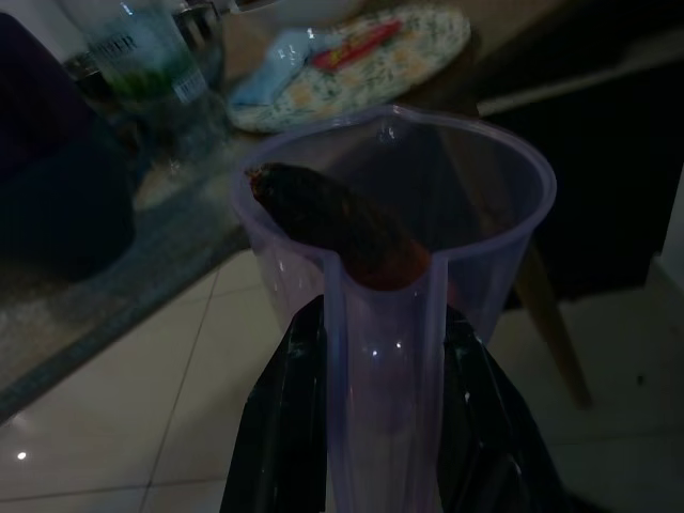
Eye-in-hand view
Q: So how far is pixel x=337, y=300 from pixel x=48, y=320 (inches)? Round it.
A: approx 10 in
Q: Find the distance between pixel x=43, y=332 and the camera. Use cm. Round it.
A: I'd estimate 25 cm.
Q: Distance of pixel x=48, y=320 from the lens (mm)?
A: Approximately 259 mm.
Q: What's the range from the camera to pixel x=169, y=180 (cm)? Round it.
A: Somewhere near 32 cm.
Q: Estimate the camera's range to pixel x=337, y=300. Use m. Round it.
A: I'd estimate 0.09 m.
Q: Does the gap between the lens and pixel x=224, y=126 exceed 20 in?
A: Nope
